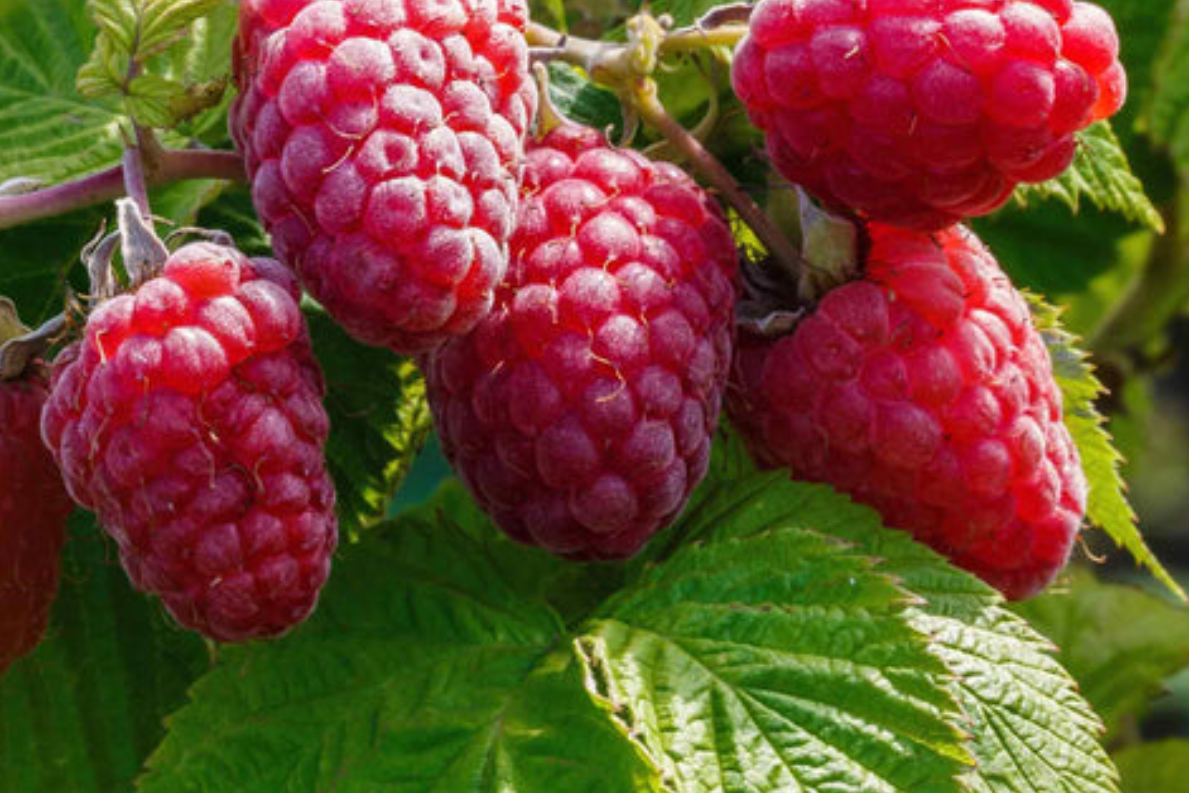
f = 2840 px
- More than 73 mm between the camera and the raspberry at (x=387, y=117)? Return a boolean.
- true
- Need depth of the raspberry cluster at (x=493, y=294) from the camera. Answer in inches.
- roughly 7 in
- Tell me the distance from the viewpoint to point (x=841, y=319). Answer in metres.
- roughly 0.18 m
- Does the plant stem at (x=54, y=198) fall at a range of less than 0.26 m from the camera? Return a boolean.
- true
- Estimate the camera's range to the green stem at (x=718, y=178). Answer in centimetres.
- roughly 19 cm
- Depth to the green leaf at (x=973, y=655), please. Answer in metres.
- roughly 0.18 m
